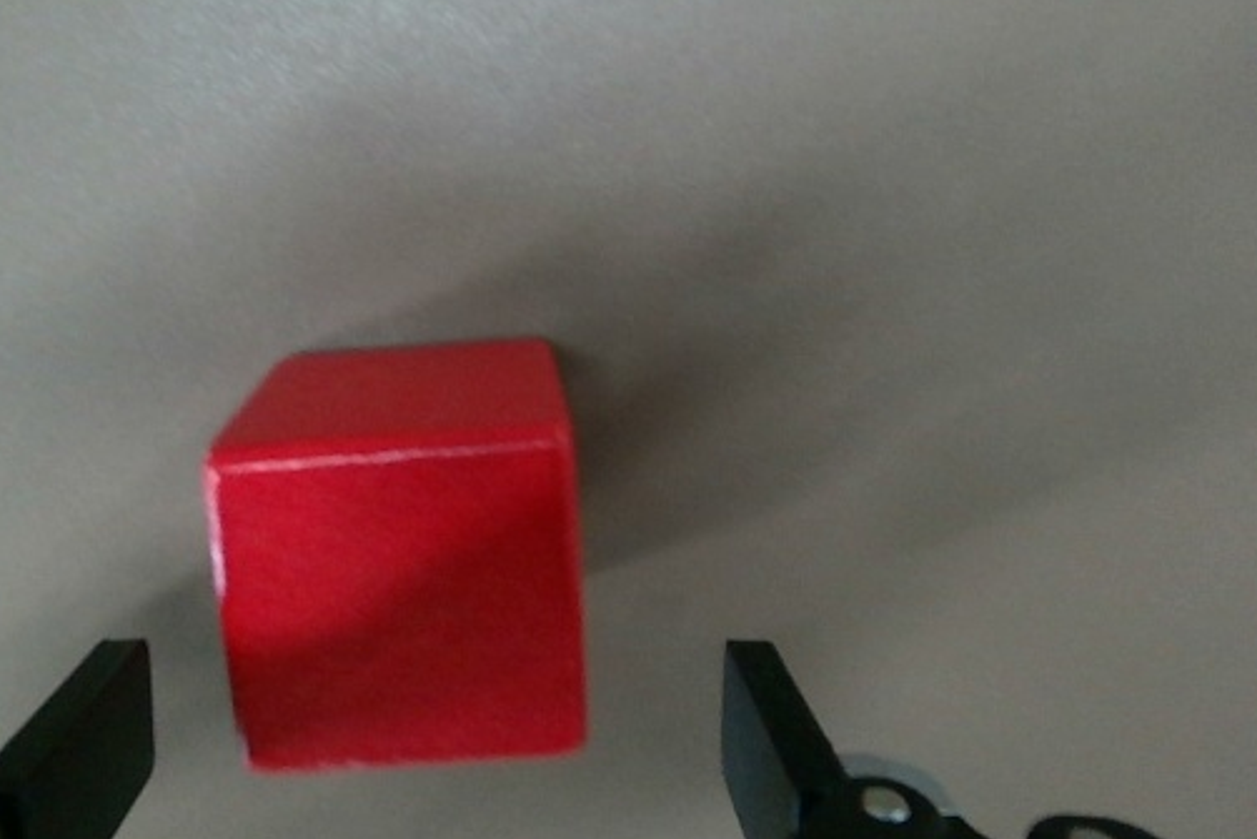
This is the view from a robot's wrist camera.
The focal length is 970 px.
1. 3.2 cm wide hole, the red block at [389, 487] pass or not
Nope
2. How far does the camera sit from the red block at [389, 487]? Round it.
That's 12 cm.
